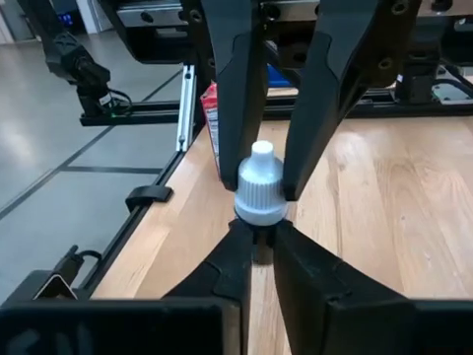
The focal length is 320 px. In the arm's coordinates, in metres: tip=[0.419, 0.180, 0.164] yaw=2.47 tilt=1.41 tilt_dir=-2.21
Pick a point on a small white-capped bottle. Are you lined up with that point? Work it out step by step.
Small white-capped bottle: pixel (260, 185)
Spot straight below the gripper: (258, 233)
Gap right in the picture ~ 0.003 m
Gap up in the picture ~ -0.007 m, ignoring height (the point only appears above the landing spot because of the viewpoint)
Picture right, in the arm's axes = (cos(yaw), sin(yaw)) = (cos(2.47), sin(2.47)) = (-0.783, 0.622)
Picture up, in the arm's axes = (-sin(yaw), cos(yaw)) = (-0.622, -0.783)
Move = gap right * picture right + gap up * picture up = 0.003 * (-0.783, 0.622) + (-0.007) * (-0.622, -0.783) = (0.002, 0.007) m
Target = tip + move = (0.419, 0.180) + (0.002, 0.007) = (0.421, 0.187) m
Length of the move = sqrt(0.002**2 + 0.007**2) = 0.007 m
Lined up (within 0.02 m)? 0.007 < 0.02, so yes
